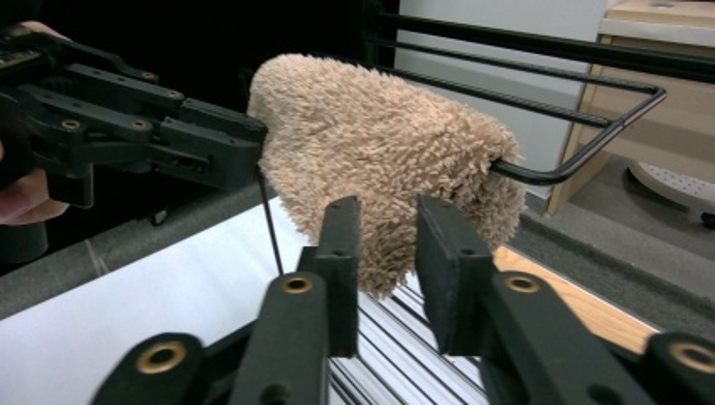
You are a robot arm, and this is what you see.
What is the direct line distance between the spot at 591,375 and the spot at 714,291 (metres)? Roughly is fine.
Approx. 1.54 m
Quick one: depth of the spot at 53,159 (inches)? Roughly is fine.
Approx. 5 in
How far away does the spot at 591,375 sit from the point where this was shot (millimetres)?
Approx. 49 mm
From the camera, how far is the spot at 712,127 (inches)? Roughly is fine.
Approx. 39 in
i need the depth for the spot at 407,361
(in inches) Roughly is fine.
Approx. 13 in
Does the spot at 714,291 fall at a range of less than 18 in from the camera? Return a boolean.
False
